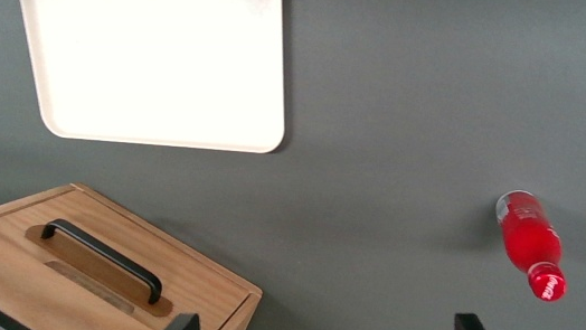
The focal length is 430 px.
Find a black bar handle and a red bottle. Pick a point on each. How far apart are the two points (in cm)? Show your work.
Black bar handle: at (0, 321), depth ≈ 38.4 cm
Red bottle: at (531, 241), depth ≈ 41.0 cm
Offset in the image plane ≈ 49.2 cm
Depth offset = 41.0 − 38.4 = 2.6 cm
Straight-line distance = √(offset in the image plane² + depth offset²) = √(49.2² + 2.6²) = 49.3 cm
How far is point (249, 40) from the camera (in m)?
0.548
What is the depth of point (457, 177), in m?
0.539
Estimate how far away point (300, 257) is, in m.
0.618
